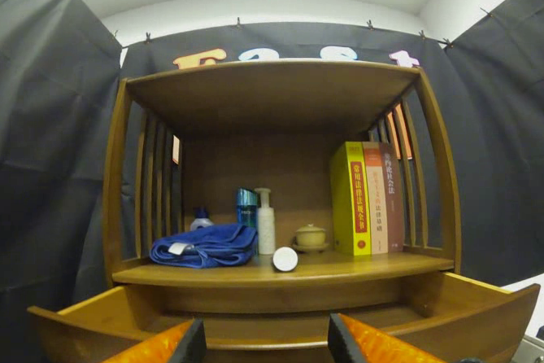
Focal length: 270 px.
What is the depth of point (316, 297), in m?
0.505
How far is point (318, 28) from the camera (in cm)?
116.1
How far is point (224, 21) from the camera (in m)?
1.217
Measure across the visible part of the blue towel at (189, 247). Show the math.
Actual size ≈ 20.4 cm
Edge pixels: (151, 251), (253, 242)
Apparent size = √((253 - 151)² + (251 - 242)²) = 102 px
